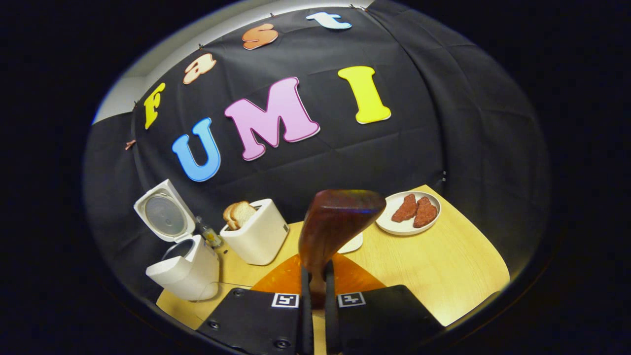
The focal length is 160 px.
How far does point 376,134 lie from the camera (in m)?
0.571

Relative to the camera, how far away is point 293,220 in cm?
73.3

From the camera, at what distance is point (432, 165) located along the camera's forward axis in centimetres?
59.4

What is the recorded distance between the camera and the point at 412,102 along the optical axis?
50.8 cm

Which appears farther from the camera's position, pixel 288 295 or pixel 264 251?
pixel 264 251

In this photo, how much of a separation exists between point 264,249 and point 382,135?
2.032 ft

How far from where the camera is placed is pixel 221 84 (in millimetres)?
517

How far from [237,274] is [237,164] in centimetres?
51.7

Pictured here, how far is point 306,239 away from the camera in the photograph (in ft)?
0.280

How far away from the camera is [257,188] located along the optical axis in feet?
2.254

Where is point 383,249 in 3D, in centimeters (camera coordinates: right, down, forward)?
(16.4, 18.6, 32.5)

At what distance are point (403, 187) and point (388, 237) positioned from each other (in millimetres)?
379

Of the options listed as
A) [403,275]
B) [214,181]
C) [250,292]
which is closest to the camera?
[250,292]

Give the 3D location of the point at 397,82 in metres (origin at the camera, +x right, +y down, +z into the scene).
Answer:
(0.352, -0.484, 0.486)

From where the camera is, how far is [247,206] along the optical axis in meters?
0.462

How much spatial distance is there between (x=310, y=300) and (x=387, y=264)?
29.4cm

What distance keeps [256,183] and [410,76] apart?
92.0cm

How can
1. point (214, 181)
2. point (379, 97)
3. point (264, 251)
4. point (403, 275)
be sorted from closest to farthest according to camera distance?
1. point (403, 275)
2. point (264, 251)
3. point (379, 97)
4. point (214, 181)

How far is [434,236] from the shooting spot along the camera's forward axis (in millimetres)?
278

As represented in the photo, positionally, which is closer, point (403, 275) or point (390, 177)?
point (403, 275)

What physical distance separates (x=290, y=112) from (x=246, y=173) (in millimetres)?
355

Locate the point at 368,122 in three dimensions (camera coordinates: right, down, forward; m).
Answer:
(0.202, -0.261, 0.554)

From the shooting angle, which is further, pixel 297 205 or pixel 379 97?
pixel 297 205
